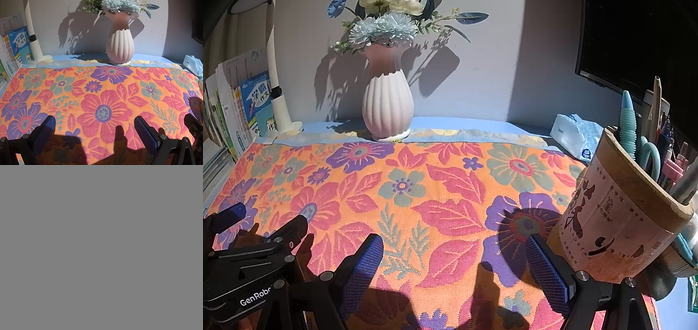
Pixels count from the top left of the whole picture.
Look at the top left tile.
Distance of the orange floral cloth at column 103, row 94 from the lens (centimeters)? 19.3
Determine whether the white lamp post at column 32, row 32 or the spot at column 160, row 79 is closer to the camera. spot at column 160, row 79
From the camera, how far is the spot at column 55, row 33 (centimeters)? 35.2
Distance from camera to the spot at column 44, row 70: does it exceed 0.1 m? yes
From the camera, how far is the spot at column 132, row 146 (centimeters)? 10.8
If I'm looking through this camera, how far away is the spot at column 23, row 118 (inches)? 5.4
